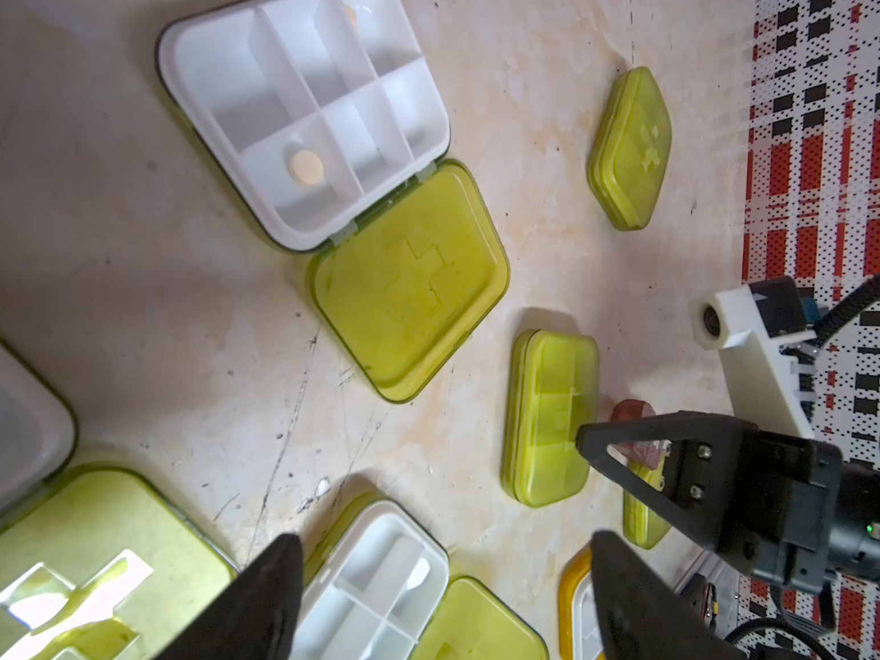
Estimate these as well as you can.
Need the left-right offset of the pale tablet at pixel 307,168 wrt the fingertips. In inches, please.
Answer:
1.9 inches left.
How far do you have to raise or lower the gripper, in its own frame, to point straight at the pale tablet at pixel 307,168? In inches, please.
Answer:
3.0 inches up.
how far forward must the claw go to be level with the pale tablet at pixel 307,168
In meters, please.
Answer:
0.085 meters.
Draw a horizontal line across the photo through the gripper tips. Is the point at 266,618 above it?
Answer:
No.
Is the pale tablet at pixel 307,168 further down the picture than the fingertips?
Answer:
No.
